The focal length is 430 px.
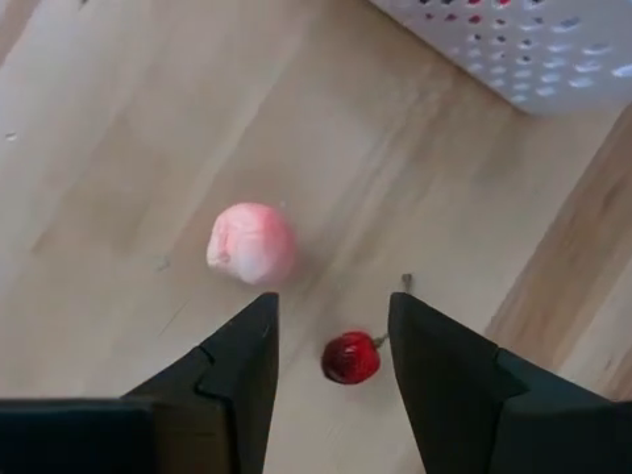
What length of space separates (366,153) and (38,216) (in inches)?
5.18

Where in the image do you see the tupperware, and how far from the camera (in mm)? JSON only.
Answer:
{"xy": [564, 53], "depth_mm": 130}

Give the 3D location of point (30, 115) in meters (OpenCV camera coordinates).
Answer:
(-0.108, -0.046, 0.157)

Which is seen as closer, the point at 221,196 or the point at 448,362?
the point at 448,362

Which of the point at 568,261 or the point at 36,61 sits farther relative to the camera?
the point at 568,261

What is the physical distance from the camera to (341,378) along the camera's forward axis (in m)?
0.167

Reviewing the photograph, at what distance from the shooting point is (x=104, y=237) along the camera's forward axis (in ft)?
0.540

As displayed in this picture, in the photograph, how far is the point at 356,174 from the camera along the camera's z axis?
0.177m

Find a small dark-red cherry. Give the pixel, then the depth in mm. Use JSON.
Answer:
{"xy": [349, 356], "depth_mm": 166}

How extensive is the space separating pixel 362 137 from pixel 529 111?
0.234 feet

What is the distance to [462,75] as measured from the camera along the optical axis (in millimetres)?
180

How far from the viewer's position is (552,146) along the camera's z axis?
189 millimetres

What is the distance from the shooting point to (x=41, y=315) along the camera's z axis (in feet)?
0.536

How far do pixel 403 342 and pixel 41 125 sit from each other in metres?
0.154

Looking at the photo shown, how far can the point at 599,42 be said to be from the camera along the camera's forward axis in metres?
0.116

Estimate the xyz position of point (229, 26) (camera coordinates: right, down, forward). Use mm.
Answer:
(-34, -82, 165)

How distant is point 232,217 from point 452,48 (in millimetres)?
106

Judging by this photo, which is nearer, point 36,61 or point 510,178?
point 36,61

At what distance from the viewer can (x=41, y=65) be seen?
15.6 centimetres

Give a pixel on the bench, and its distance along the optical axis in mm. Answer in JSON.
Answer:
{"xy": [77, 171], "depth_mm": 161}
